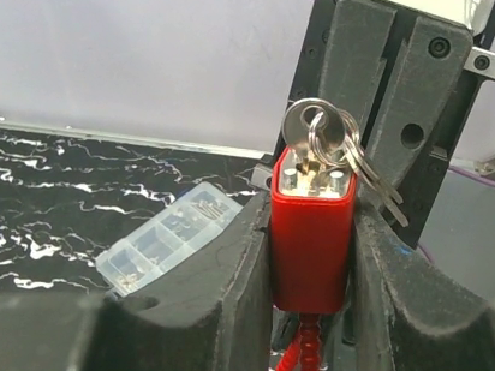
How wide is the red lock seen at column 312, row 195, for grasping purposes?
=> 1.7 centimetres.
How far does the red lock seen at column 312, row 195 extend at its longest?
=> 3.4 centimetres.
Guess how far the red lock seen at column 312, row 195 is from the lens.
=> 11.0 centimetres.
